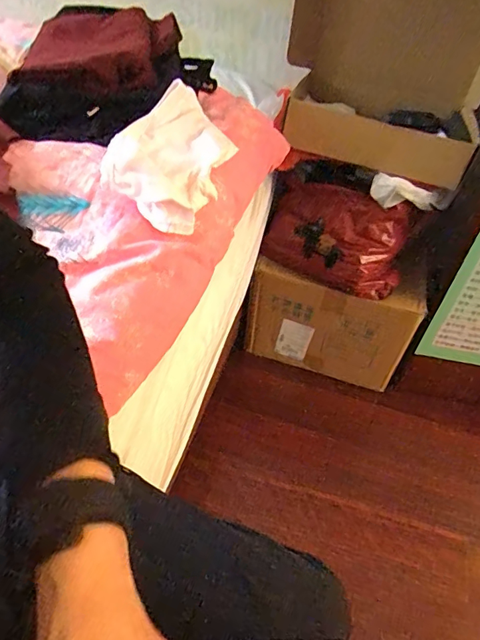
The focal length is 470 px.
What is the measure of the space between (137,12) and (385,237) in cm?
56.5

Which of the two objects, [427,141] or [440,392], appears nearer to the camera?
[427,141]

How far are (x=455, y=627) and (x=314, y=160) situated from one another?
88.1 centimetres

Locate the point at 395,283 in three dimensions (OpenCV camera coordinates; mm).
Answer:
(328, -76, 987)

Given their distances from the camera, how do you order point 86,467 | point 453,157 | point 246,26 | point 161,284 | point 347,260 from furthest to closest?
point 246,26
point 347,260
point 453,157
point 161,284
point 86,467

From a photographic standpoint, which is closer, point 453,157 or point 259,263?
point 453,157

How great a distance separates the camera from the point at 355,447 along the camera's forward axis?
3.558 ft

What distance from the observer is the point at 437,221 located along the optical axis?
86.8cm

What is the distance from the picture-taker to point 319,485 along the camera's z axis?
40.18 inches

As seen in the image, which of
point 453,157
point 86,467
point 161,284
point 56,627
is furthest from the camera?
point 453,157

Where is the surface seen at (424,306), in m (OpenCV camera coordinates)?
(0.374, -0.028, 0.953)

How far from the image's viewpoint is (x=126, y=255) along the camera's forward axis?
562mm

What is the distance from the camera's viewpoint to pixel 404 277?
0.98 m

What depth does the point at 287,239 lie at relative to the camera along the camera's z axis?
1.01 meters

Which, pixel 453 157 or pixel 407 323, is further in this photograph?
pixel 407 323

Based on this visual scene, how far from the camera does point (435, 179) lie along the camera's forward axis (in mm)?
818

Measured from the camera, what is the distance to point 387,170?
85.6 cm

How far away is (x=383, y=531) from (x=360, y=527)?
0.05m

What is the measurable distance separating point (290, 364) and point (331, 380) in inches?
4.43

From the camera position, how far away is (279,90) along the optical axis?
40.93 inches

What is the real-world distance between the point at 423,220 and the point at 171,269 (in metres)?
0.54

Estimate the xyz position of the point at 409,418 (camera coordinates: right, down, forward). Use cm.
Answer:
(40.8, 23.7, 112.8)

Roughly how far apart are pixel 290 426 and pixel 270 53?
0.83 m
